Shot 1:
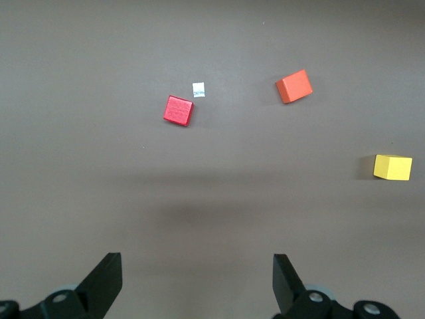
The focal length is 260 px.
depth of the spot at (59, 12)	21 inches
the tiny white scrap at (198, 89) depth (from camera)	22 inches
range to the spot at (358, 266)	25 inches
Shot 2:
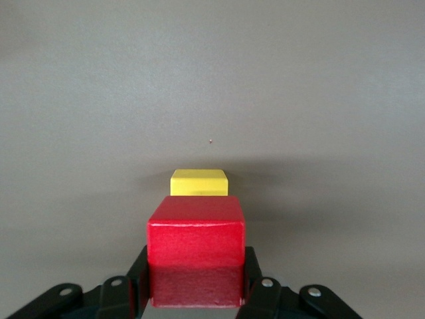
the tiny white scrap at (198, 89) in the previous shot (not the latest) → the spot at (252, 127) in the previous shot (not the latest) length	6 inches
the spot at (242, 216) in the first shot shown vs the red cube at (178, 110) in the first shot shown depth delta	3 inches
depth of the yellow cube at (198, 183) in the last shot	9 inches
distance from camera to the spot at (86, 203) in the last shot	11 inches
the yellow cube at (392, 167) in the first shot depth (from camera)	21 inches
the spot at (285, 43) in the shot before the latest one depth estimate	21 inches
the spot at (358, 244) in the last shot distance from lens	11 inches
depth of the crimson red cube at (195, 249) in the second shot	5 inches
